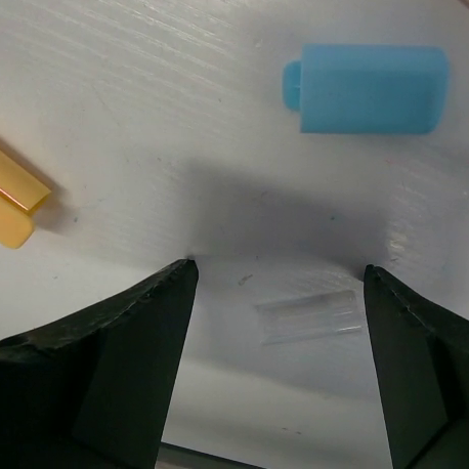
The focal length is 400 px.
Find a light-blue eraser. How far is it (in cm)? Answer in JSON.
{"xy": [347, 89], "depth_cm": 10.5}
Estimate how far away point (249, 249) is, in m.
0.147
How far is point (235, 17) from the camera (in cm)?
11.2
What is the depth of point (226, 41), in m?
0.115
